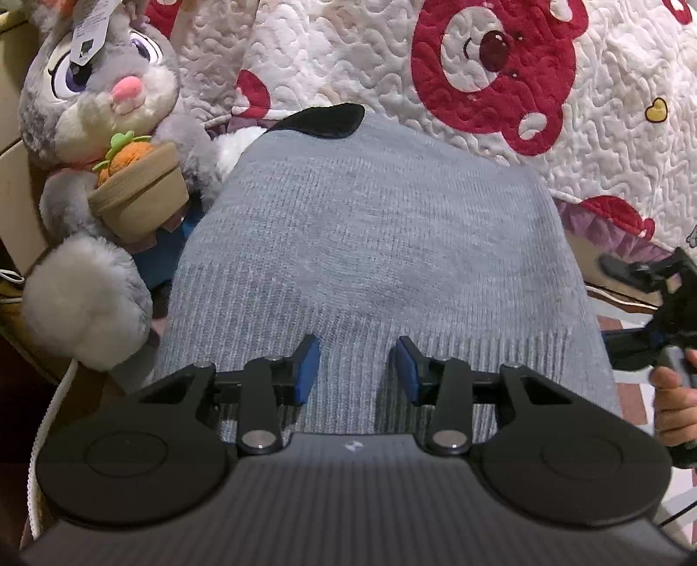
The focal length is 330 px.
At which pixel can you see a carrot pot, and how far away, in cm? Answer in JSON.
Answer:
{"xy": [141, 191], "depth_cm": 20.1}

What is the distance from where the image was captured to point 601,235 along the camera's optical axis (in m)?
0.384

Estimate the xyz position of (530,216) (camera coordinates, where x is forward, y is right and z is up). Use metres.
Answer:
(0.208, 0.128, 0.039)

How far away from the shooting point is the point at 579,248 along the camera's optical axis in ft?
1.389

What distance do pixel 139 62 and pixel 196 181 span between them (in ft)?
0.465

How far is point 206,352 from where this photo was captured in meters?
0.122

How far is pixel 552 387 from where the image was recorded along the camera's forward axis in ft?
0.250

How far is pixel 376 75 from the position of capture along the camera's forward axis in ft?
1.158

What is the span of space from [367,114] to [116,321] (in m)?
0.276

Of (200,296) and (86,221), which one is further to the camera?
(86,221)

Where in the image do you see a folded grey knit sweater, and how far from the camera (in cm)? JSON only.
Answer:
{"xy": [370, 227], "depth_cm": 18.3}

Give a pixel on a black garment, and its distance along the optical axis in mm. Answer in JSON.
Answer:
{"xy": [323, 120], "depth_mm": 245}

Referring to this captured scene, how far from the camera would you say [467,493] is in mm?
45

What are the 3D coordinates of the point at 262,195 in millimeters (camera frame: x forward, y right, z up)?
(175, -50, 42)

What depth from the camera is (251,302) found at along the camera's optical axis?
13.8cm

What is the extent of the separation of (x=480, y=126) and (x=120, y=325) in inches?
16.98

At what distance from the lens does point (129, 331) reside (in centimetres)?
21.4

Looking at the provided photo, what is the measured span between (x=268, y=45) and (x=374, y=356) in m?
0.341

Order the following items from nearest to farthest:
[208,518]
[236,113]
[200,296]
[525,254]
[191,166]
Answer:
[208,518]
[200,296]
[525,254]
[191,166]
[236,113]

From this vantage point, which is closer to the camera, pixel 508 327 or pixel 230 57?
pixel 508 327
